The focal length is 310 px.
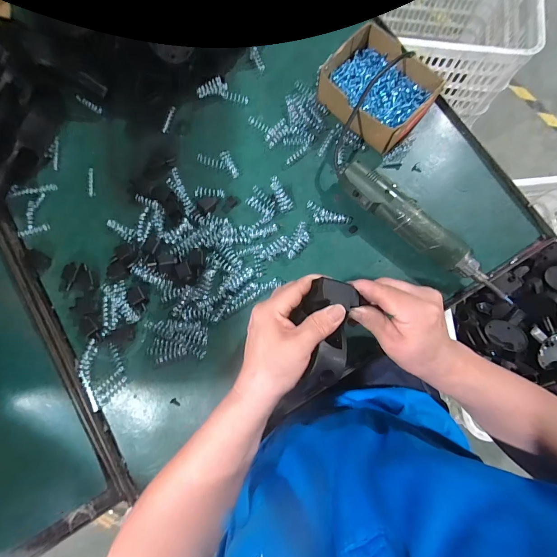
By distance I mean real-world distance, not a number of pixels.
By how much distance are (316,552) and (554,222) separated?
1.139 meters

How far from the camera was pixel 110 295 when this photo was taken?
409 mm

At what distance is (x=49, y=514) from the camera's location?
14.33 inches

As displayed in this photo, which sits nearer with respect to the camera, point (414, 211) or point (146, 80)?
point (414, 211)

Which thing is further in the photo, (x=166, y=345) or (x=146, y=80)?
(x=146, y=80)

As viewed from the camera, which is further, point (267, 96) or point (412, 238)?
point (267, 96)

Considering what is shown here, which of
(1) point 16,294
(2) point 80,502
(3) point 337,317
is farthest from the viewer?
(1) point 16,294

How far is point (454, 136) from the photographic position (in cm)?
44.5

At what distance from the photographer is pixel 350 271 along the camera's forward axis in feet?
1.389

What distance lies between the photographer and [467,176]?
1.441 feet

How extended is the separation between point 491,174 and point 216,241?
1.281 feet

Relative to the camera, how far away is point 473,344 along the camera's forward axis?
0.815m

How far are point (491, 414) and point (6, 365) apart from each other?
1.833 feet

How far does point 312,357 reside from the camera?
0.284 m

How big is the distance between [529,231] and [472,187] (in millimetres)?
93

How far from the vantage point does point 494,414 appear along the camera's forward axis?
0.964 ft

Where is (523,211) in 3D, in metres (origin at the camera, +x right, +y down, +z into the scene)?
(0.334, -0.092, 0.425)

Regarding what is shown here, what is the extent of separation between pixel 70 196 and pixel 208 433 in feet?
1.256

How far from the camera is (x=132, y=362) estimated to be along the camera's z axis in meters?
0.401

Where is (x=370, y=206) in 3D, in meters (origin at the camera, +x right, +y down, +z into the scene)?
(0.118, -0.092, 0.400)

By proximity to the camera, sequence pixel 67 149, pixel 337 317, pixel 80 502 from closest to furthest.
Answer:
pixel 337 317, pixel 80 502, pixel 67 149

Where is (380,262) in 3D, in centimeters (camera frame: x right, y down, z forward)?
(13.6, -2.2, 41.6)

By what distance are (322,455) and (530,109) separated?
173.3cm
